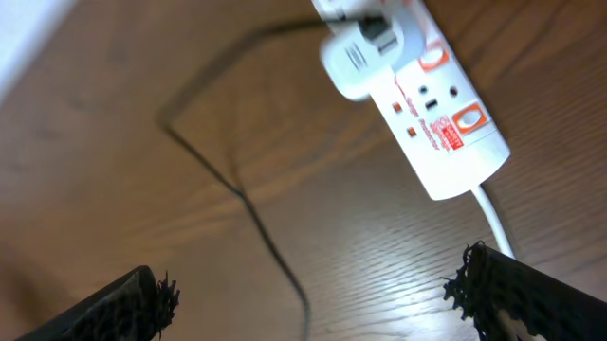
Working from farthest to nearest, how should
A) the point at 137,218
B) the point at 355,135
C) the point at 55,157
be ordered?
the point at 55,157
the point at 137,218
the point at 355,135

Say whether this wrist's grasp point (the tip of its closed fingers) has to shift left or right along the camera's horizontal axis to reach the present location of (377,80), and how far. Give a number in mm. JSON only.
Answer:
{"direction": "right", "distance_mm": 54}

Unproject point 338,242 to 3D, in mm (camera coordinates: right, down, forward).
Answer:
(37, 74, 306)

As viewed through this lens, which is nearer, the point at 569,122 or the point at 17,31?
the point at 569,122

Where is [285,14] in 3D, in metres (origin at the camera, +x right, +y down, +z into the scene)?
(-0.015, -0.144, 0.287)

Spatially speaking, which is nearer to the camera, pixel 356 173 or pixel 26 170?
pixel 356 173

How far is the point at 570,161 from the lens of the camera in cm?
22.6

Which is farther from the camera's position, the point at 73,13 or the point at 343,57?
the point at 73,13

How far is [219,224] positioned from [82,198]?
9.36 inches

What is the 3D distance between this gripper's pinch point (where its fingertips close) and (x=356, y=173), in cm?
20.2

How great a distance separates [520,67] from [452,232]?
0.459 feet

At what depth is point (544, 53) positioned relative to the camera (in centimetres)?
22.1

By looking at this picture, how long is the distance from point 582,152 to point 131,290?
0.29 m

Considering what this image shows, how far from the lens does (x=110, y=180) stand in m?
0.41

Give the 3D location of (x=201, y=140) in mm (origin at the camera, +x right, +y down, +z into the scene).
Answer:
(-112, -32, 346)

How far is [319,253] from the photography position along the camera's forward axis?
12.45 inches

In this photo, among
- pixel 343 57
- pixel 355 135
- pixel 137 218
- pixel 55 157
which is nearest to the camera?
pixel 343 57

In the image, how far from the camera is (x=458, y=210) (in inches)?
10.24

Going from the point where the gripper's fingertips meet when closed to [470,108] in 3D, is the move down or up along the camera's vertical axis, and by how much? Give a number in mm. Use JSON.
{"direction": "up", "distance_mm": 79}

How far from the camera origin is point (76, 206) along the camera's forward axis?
1.477ft

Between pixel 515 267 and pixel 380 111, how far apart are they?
20.9cm

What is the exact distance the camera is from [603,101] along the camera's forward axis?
8.42 inches

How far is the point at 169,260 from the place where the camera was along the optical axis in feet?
1.30

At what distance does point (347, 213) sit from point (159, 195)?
23.8 cm

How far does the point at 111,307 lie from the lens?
2.88 inches

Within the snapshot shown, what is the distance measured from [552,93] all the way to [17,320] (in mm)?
862

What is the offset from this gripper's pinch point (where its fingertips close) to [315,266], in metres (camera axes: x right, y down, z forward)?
(0.015, 0.067, 0.225)
